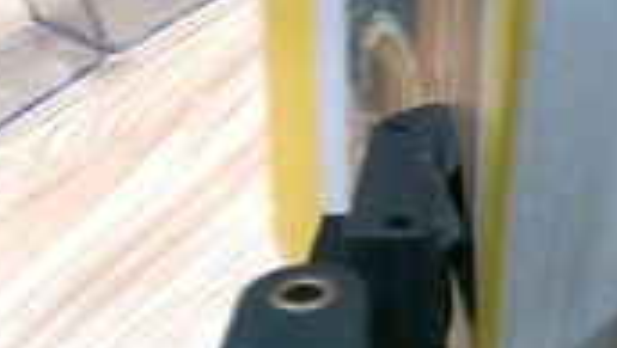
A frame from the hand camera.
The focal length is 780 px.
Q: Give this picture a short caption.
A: A black gripper close to yellow-edged items on a wood-grain surface.
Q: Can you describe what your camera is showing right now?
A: A close, blurry view shows black gripper parts next to upright yellow-edged items on a light wood-grain surface, with part of a clear container in the corner.
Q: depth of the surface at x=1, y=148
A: 29.0 cm
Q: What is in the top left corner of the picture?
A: It's part of a clear, transparent container, probably plastic.
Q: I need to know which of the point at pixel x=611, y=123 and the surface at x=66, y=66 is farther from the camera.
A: the surface at x=66, y=66
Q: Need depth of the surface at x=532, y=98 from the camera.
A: 6.4 cm
